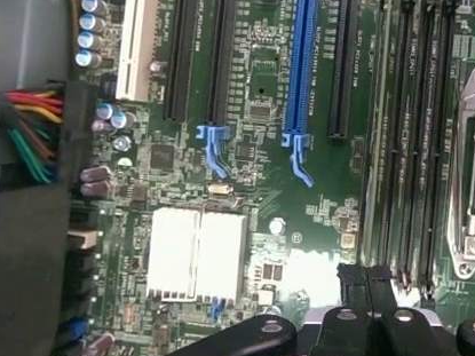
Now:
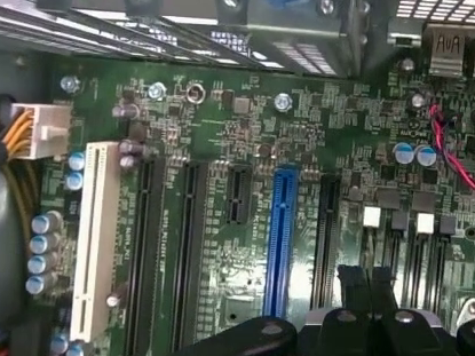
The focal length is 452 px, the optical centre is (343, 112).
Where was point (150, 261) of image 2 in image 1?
[187, 40]
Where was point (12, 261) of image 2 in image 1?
[62, 38]
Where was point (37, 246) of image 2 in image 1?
[86, 23]
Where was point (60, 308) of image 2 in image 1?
[104, 82]
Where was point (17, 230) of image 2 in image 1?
[67, 12]
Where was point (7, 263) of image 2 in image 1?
[58, 38]
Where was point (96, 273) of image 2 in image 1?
[141, 40]
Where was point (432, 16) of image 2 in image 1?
out of view
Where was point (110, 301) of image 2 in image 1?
[152, 67]
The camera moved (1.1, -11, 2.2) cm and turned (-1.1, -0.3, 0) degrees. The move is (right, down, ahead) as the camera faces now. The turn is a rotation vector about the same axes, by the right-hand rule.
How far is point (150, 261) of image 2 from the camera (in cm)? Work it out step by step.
In image 1: (187, 40)
Lens distortion: small
With the camera's turn undone = (187, 40) rotated by (1.1, 0.3, 0) degrees = (189, 31)
Disparity in y = 31 − 261 = -230 px
Pixels from centre = 31 − 112 = -81 px
Depth = (focal length × move down − pixels from centre × move ahead) / disparity = (452 × (-11) − (-81) × 2.2) / (-230) = (-4972 − (-178.2)) / (-230) = -4793.8 / (-230) = 20.8 cm
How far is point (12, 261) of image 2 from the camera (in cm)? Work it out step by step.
In image 1: (62, 38)
Lens distortion: too large to triangulate
Estimated depth ≈ 20.2 cm
